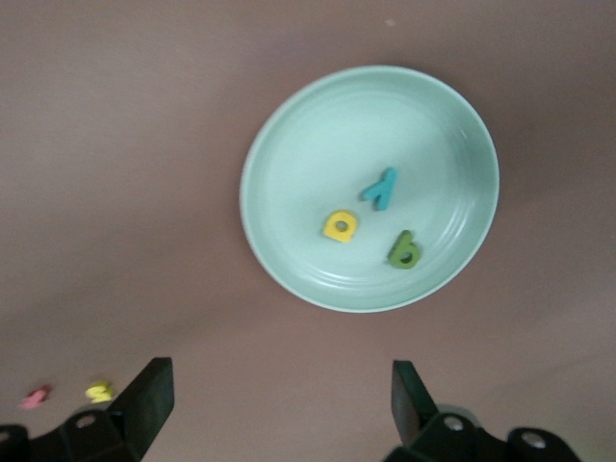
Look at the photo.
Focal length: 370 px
Prompt: sideways and vertical correction to aim the gripper at the green plate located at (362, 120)? [mm] Roughly is fine. Tell me briefly.
Response: Approximately 51 mm to the right and 130 mm up.

Prompt: What is the remaining forward travel for the fingers to reach the green plate? [mm] Roughly is fine. Tell me briefly.
Response: Estimated 132 mm.

